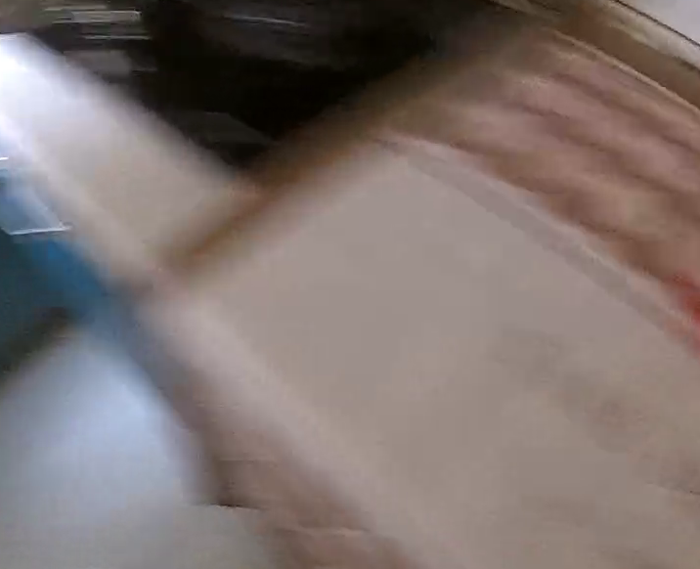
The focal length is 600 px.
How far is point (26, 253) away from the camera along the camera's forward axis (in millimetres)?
1099

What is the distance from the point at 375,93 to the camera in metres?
0.51

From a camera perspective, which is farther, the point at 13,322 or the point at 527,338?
the point at 13,322

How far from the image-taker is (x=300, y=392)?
1.103 feet

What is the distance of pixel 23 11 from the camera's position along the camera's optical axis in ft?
2.23

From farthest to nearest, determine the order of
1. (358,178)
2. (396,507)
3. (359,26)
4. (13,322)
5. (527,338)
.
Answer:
(13,322)
(359,26)
(358,178)
(527,338)
(396,507)

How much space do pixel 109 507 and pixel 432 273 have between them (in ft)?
3.04

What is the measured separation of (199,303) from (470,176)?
0.742ft

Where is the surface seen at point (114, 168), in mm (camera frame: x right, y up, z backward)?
(-192, 103, -457)

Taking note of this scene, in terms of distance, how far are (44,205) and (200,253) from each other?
0.21 metres

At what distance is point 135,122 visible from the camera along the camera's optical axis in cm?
49.1

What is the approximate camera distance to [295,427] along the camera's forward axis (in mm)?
335

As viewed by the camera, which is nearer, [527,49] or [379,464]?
[379,464]

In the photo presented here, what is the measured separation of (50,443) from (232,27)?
0.94m

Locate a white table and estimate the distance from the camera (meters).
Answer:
[459, 347], 0.355 meters

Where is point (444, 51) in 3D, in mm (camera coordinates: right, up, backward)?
(96, 239, -558)

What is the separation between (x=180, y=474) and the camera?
3.477 ft

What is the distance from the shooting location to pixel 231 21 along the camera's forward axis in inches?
22.64
